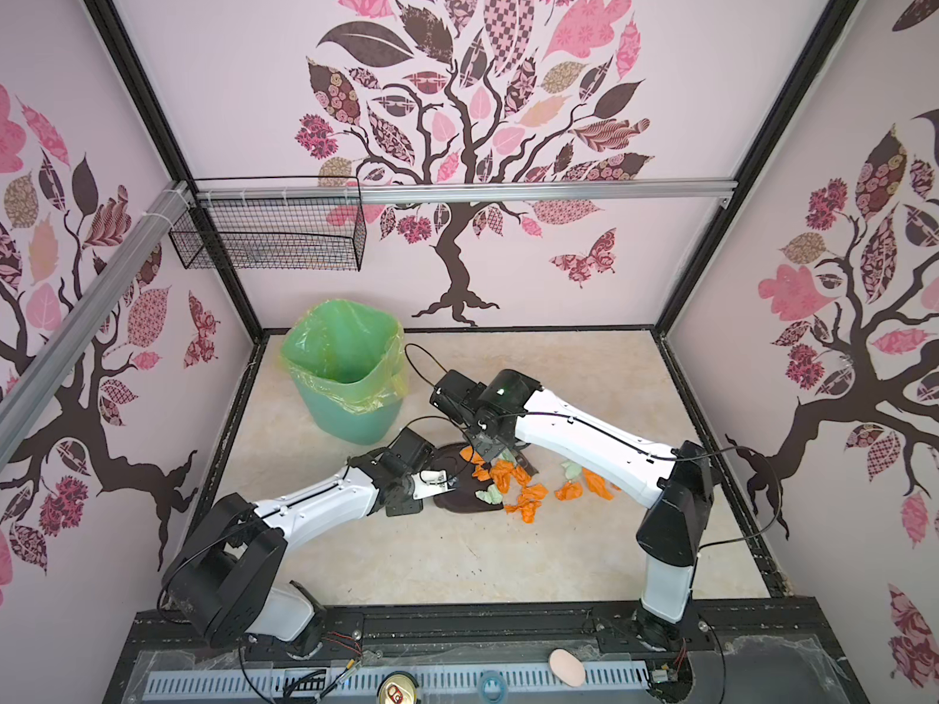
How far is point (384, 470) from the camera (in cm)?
65.1
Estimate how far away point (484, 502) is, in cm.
89.2
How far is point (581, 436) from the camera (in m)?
0.509
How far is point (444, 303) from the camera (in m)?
1.218
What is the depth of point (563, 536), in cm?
87.2
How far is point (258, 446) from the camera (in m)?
0.999
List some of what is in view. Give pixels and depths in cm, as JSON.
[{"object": "green bin with liner", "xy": [346, 361], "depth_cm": 107.5}]
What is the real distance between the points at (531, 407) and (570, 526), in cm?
46.8
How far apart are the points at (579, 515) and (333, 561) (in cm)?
51.1
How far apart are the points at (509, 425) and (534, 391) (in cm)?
5.5
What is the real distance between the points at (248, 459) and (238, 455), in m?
0.032
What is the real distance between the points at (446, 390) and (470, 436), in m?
0.139
